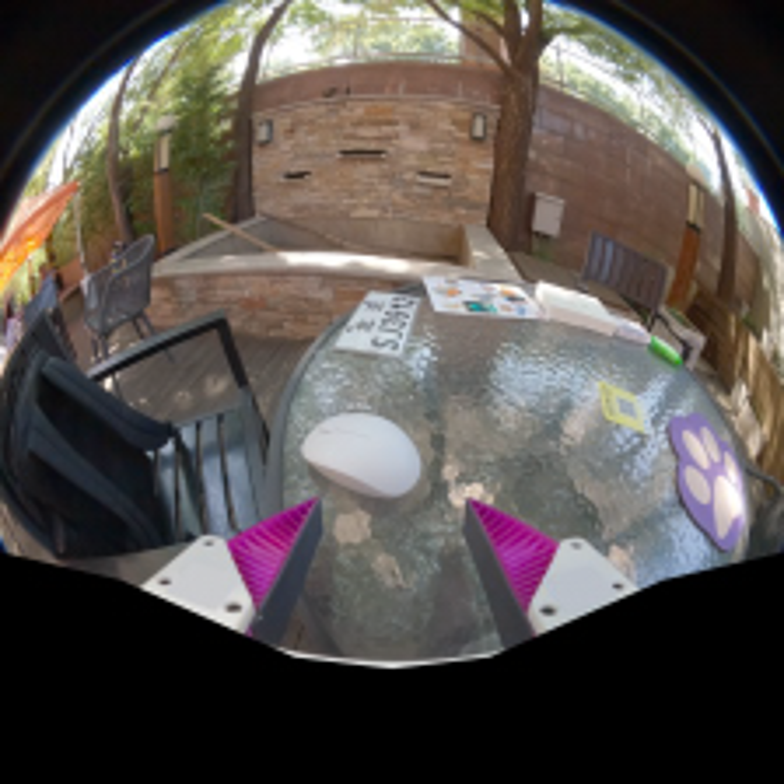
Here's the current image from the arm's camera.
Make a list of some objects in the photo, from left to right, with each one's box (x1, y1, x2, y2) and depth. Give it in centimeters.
white computer mouse: [301, 413, 420, 497], 21.6 cm
sticker sheet: [424, 276, 542, 318], 52.0 cm
white electrical box: [532, 192, 564, 238], 251.6 cm
white box: [536, 284, 620, 336], 48.0 cm
black metal chair: [578, 231, 668, 332], 106.3 cm
yellow square frame: [598, 382, 648, 434], 33.9 cm

